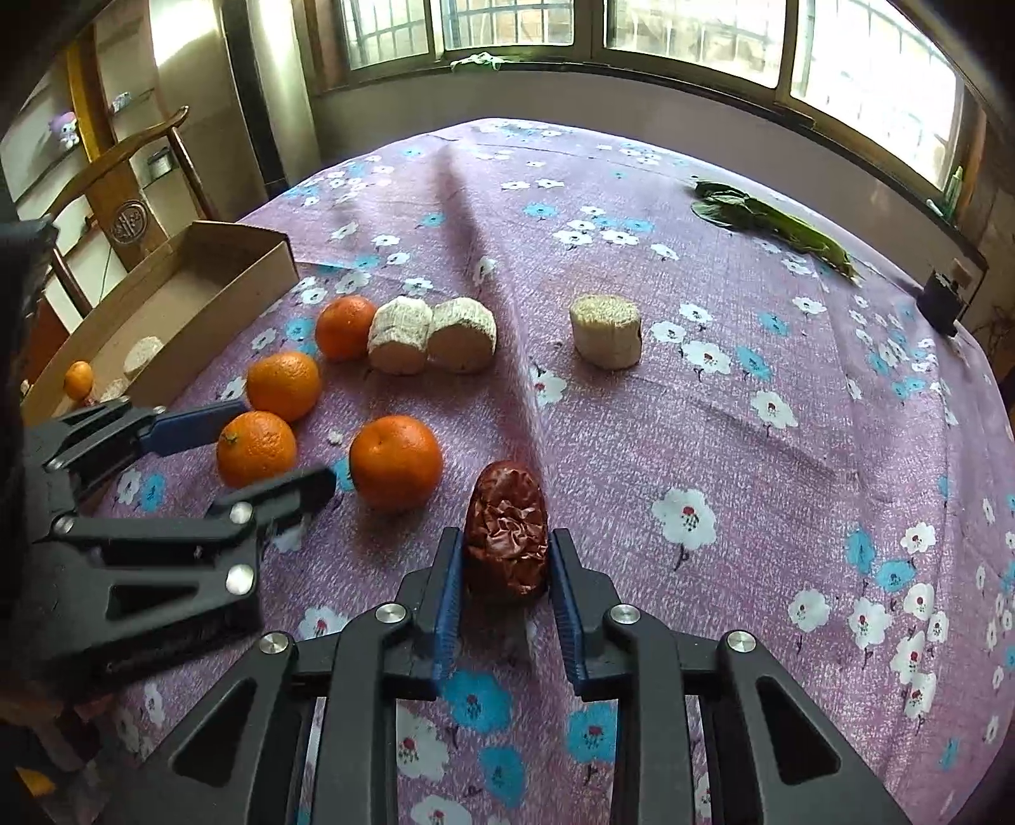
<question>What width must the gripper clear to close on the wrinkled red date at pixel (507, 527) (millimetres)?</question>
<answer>25</answer>
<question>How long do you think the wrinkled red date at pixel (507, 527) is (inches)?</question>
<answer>1.7</answer>
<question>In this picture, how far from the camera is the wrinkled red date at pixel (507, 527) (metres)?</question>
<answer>0.112</answer>
